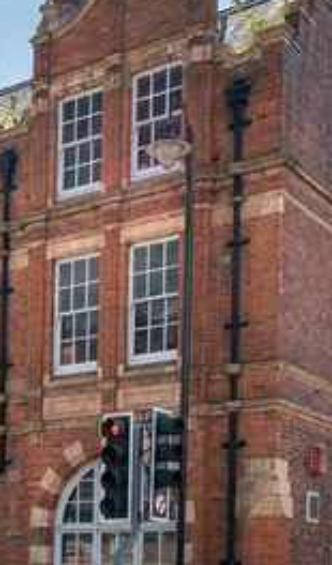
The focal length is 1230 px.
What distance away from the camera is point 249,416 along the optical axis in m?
18.3

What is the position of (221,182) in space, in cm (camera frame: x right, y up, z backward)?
(86, 154, -1915)

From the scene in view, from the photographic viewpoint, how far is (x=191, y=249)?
18.0m

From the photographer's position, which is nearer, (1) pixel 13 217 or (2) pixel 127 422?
(2) pixel 127 422

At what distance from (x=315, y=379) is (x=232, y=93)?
4.67 metres

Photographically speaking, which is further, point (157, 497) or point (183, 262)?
point (183, 262)

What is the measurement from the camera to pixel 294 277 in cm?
1883

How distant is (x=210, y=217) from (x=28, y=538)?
633 centimetres

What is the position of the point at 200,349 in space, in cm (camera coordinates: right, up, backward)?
(52, -103, -1883)

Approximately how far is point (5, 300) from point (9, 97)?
21.6 feet

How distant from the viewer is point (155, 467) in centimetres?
1628

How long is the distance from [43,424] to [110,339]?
201cm

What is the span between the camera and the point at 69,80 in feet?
71.2

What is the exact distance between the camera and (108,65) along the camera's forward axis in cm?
2098

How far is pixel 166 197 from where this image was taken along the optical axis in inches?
777

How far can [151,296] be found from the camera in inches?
783

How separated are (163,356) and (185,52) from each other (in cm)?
492

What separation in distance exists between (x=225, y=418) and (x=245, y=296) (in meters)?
1.87

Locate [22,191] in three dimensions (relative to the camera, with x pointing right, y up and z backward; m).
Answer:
(-2.59, 1.64, -22.17)

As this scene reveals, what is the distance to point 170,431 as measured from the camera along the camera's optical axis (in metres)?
16.4
